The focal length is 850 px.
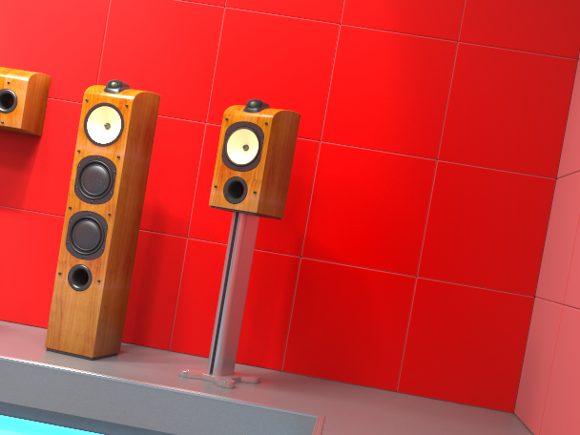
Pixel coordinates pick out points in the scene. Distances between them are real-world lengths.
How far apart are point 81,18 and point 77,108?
39 centimetres

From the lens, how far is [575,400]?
2647mm

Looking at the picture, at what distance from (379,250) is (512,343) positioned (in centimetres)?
68

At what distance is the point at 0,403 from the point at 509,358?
205cm

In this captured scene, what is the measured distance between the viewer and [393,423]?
290 centimetres

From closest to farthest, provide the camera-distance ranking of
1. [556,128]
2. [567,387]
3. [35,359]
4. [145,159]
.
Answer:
[567,387]
[35,359]
[145,159]
[556,128]

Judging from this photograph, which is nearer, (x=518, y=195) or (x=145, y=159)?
(x=145, y=159)

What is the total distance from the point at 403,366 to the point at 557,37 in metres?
1.51

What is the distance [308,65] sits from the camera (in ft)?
12.0

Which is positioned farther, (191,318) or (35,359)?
(191,318)

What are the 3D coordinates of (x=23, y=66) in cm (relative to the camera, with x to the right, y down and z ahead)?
(-116, -66, 375)

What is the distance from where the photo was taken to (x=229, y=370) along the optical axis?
3.19 metres

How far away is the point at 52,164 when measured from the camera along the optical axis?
3.73 meters

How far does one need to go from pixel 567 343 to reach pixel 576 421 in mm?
353

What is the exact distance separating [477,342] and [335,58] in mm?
1345

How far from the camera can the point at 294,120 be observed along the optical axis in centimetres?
323

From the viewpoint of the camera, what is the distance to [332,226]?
361cm

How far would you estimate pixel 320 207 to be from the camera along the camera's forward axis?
11.9 ft

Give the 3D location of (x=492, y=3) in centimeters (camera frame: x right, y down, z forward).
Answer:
(84, -89, 359)

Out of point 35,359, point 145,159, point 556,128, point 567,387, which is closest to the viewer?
point 567,387

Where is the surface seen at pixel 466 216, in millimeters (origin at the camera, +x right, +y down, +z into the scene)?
(741, -5, 3567)

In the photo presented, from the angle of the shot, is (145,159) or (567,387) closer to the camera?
(567,387)

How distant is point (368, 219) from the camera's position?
360 cm
